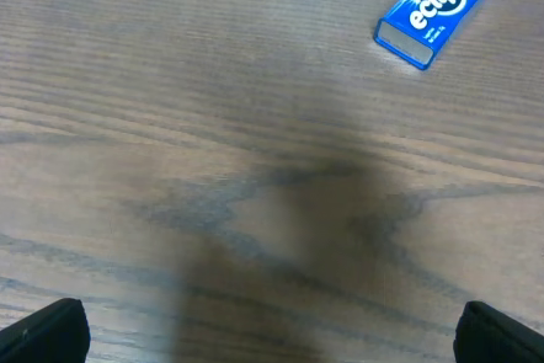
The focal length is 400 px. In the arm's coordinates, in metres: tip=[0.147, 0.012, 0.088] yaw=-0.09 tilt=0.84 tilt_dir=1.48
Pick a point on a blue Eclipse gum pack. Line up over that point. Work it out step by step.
Blue Eclipse gum pack: pixel (415, 30)
Spot straight below the gripper: (266, 331)
Error right in the image ≈ 0.083 m
Error up in the image ≈ 0.160 m
Image right, in the arm's axes = (cos(yaw), sin(yaw)) = (cos(-0.09), sin(-0.09)) = (0.996, -0.090)
Image up, in the arm's axes = (-sin(yaw), cos(yaw)) = (0.090, 0.996)
Move = error right * image right + error up * image up = 0.083 * (0.996, -0.090) + 0.160 * (0.090, 0.996) = (0.097, 0.152) m
Goal = tip + move = (0.147, 0.012) + (0.097, 0.152) = (0.244, 0.164) m
Distance to move = sqrt(0.097^2 + 0.152^2) = 0.180 m
Lined up to begin with (within 0.02 m)? 0.180 >= 0.02, so no
